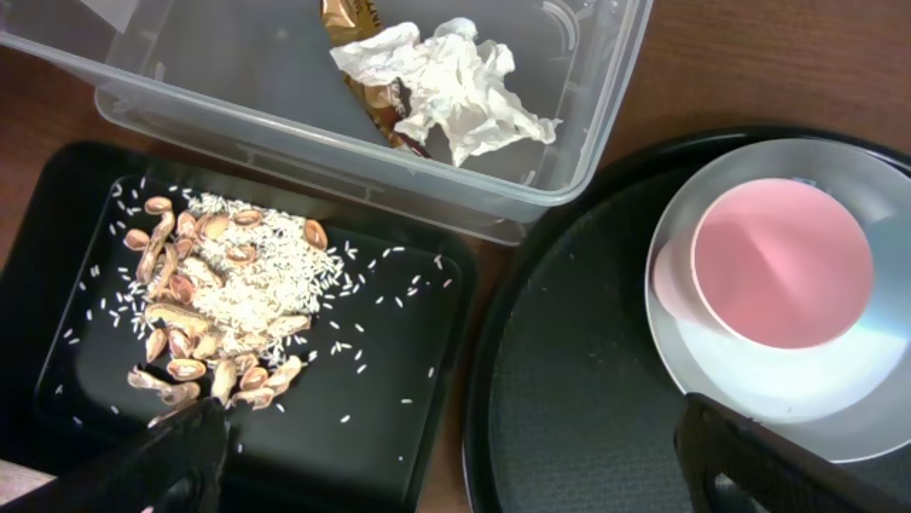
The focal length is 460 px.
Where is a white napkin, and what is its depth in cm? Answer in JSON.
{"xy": [450, 70], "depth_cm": 26.9}
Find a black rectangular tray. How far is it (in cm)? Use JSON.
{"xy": [318, 463], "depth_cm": 28.0}
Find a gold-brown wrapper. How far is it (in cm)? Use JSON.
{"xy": [377, 101], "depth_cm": 28.4}
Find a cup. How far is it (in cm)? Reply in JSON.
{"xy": [763, 275], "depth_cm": 24.5}
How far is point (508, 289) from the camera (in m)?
0.279
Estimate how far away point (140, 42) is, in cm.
31.6
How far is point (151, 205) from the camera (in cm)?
30.8
